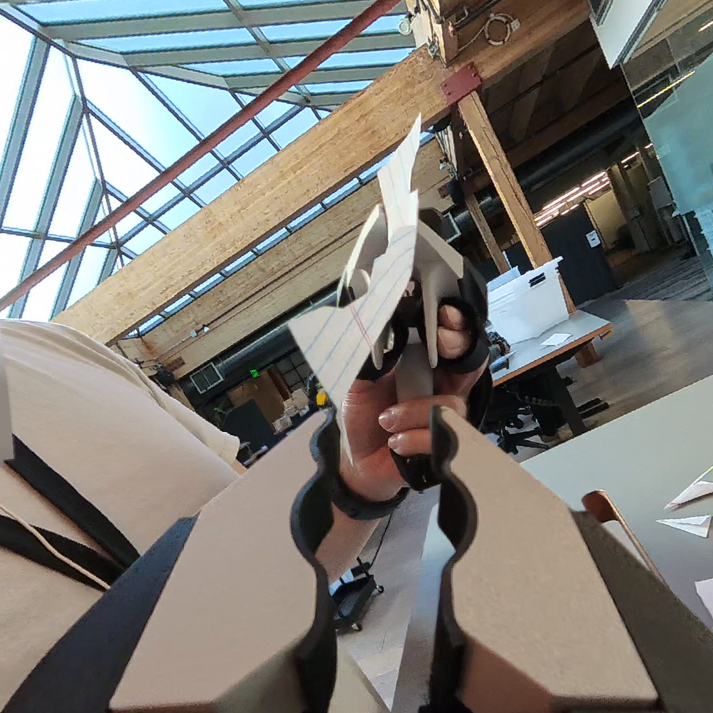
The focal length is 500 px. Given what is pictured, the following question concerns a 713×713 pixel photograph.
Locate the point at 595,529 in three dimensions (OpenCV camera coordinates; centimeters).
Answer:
(4.3, 3.2, 8.3)

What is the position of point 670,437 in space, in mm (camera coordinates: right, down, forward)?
(283, 77, 427)

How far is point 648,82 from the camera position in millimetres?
4629

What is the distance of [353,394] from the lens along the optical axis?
30.1cm

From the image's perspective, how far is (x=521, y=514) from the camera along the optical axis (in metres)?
0.09

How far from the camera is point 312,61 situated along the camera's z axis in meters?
5.29

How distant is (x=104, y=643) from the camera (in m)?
0.07

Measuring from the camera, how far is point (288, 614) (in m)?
0.07

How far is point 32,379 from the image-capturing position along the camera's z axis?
0.32 m

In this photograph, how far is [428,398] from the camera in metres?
0.28

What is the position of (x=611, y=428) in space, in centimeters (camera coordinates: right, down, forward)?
(27.7, 8.4, 52.0)

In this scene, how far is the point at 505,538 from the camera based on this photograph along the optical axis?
82 mm
